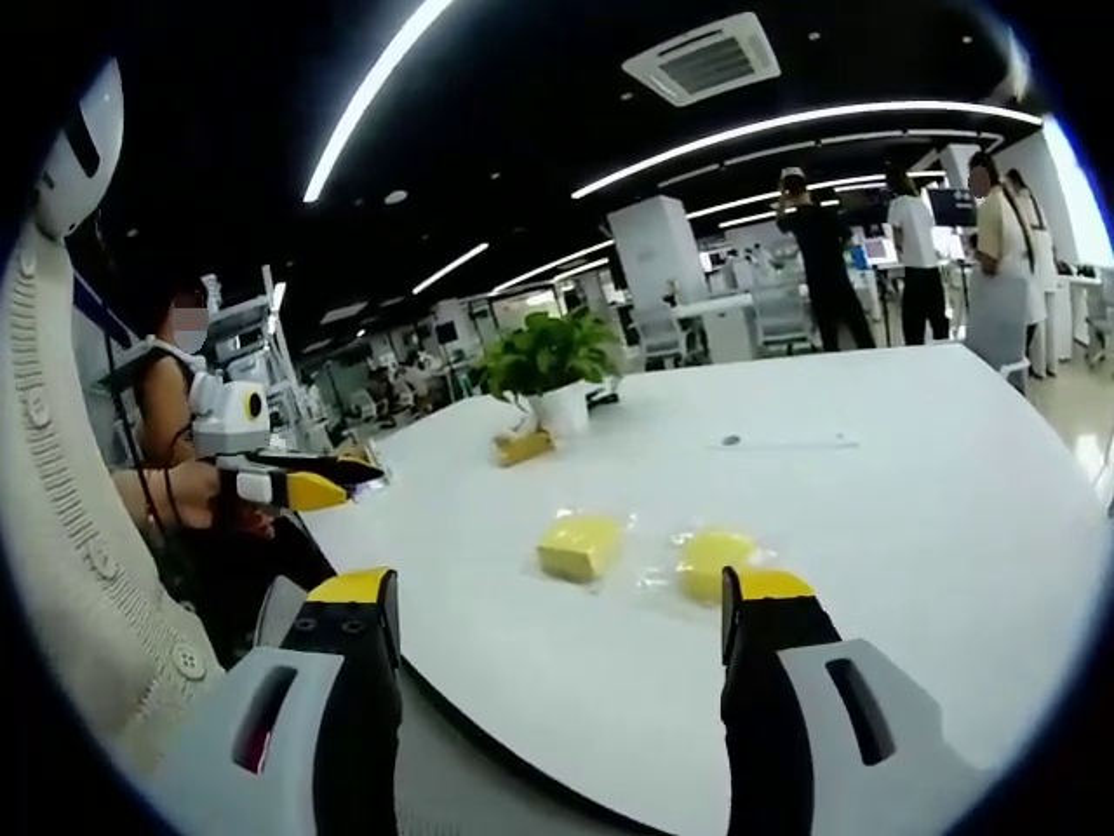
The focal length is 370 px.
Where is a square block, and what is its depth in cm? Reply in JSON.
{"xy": [582, 546], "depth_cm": 42.2}
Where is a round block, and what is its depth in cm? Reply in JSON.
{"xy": [712, 561], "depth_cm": 32.8}
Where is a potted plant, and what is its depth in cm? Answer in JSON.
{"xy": [552, 366], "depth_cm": 84.6}
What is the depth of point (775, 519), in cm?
39.3
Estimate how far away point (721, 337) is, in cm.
308.4
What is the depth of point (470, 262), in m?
5.430
